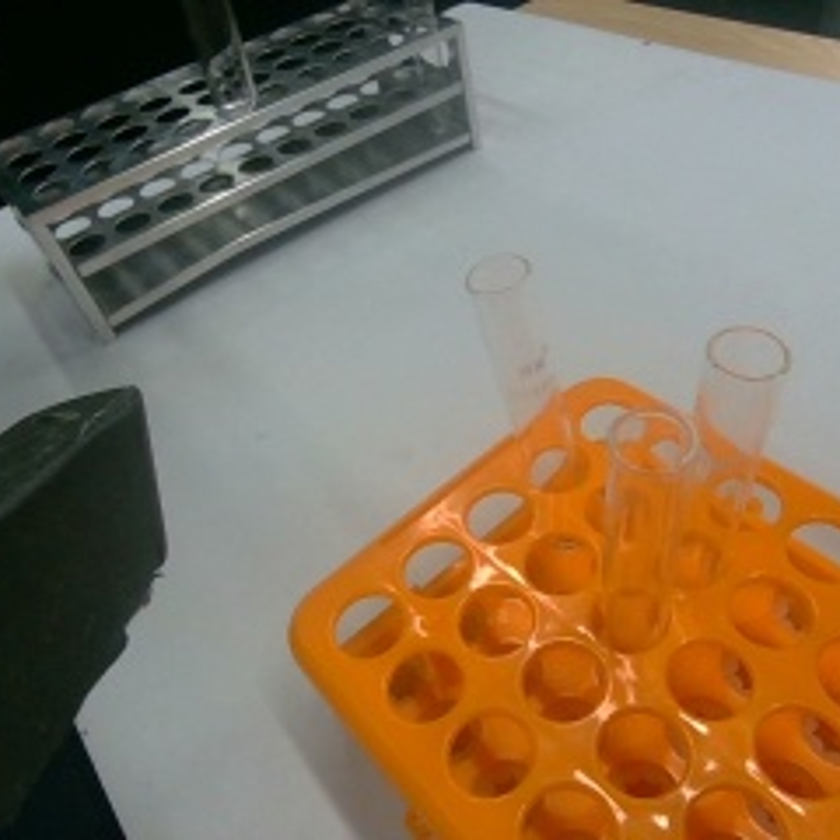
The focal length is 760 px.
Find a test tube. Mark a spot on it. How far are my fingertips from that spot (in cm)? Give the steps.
Where the fingertips would meet: pixel (527, 464), depth ≈ 11.2 cm
Test tube: pixel (743, 376), depth ≈ 13.4 cm
Ahead = object depth - fingertip depth = 13.4 - 11.2 = 2.2 cm
Right of the fingertips ≈ 4.0 cm
Down from the fingertips ≈ -1.4 cm
Straight-line distance = sqrt(ahead^2 + right^2 + down^2) = sqrt(2.2^2 + 4.0^2 + (-1.4)^2) = 4.8 cm
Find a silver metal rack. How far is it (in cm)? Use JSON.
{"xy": [152, 183], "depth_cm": 38.3}
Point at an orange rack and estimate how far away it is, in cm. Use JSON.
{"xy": [810, 719], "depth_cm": 15.7}
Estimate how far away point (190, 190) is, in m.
0.382
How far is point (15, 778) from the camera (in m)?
0.063
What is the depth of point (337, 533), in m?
0.273
